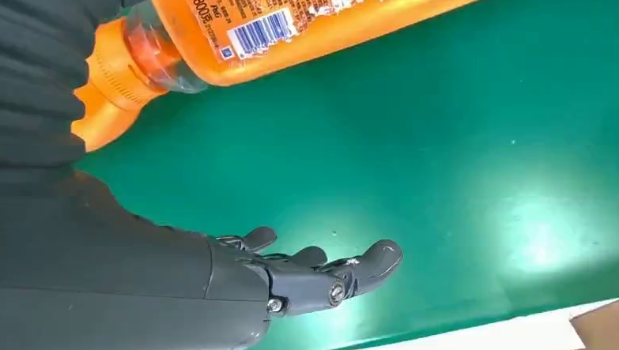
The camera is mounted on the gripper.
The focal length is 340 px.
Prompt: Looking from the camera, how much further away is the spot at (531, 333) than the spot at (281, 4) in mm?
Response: Around 456 millimeters.

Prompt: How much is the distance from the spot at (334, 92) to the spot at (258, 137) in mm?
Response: Around 81 millimeters.

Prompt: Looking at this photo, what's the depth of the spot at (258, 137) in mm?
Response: Around 311 millimeters.

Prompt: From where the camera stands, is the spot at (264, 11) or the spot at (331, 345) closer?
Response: The spot at (264, 11).

